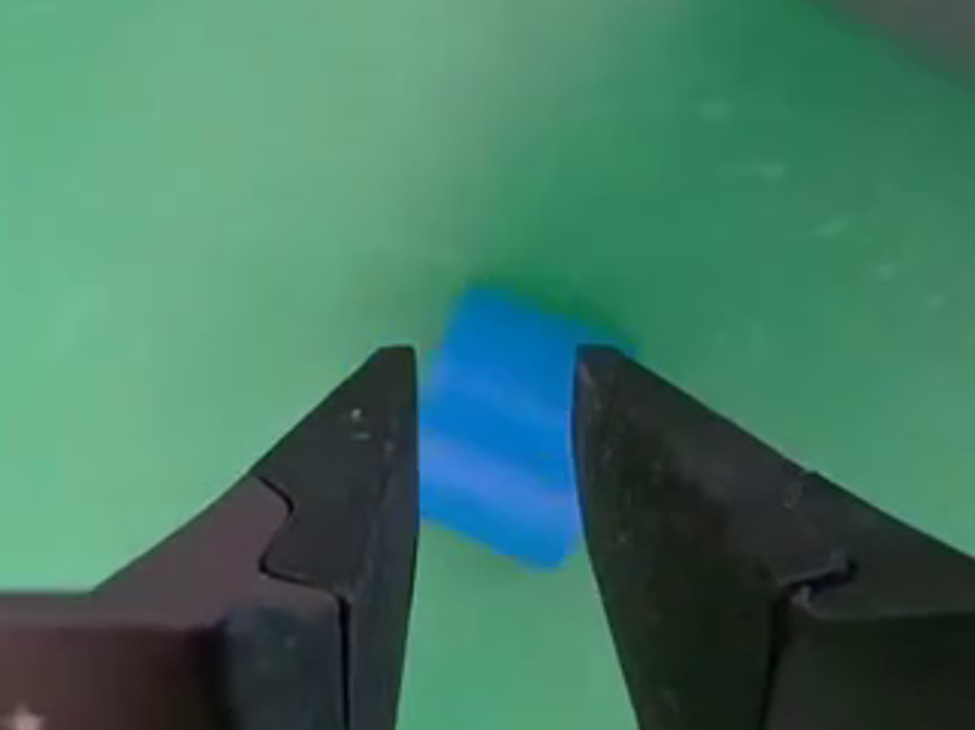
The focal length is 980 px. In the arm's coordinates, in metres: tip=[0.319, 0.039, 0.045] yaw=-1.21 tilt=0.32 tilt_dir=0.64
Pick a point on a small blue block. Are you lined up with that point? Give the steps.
Small blue block: at (499, 420)
Spot straight below the gripper: (494, 364)
Gap right in the picture ~ 0.001 m
Gap up in the picture ~ -0.007 m
Picture right, in the arm's axes = (cos(yaw), sin(yaw)) = (cos(-1.21), sin(-1.21)) = (0.353, -0.936)
Picture up, in the arm's axes = (-sin(yaw), cos(yaw)) = (0.936, 0.353)
Move = gap right * picture right + gap up * picture up = 0.001 * (0.353, -0.936) + (-0.007) * (0.936, 0.353) = (-0.006, -0.003) m
Goal = tip + move = (0.319, 0.039) + (-0.006, -0.003) = (0.313, 0.036) m
Length of the move = sqrt((-0.006)**2 + (-0.003)**2) = 0.007 m
Lined up (within 0.02 m)? 0.007 < 0.02, so yes
